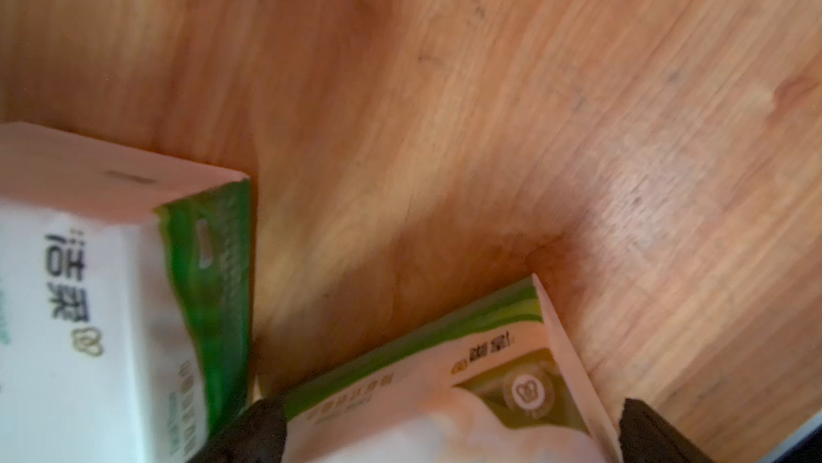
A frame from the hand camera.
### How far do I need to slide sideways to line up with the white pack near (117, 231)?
8.3 centimeters left, approximately.

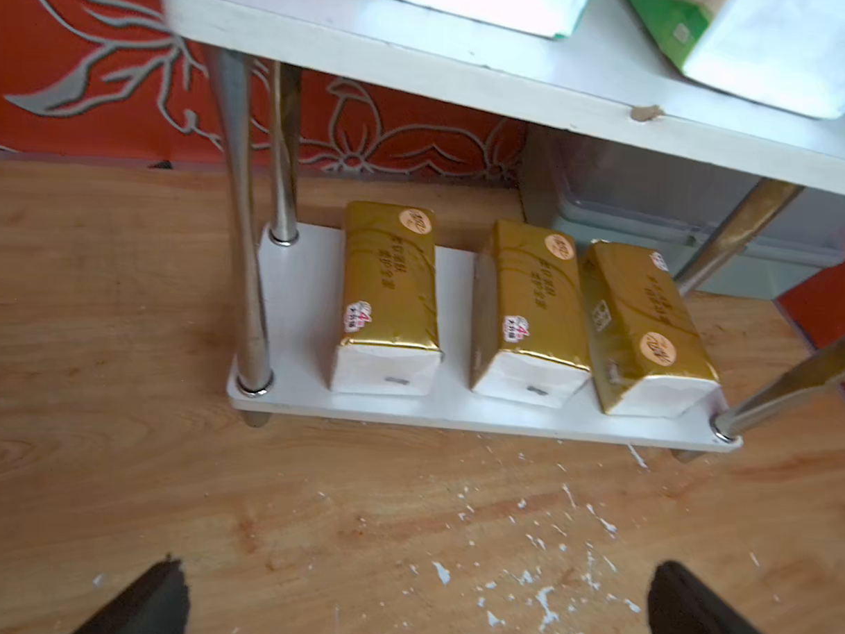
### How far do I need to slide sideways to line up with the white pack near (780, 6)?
14.7 centimeters right, approximately.

